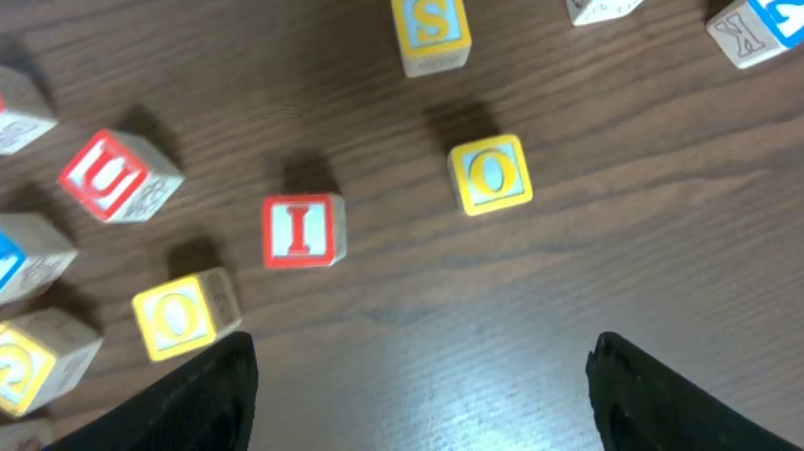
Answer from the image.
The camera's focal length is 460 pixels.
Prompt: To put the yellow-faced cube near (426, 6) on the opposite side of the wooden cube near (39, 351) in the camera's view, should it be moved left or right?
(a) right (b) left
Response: b

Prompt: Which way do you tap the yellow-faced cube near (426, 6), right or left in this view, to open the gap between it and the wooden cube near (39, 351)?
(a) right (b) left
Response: a

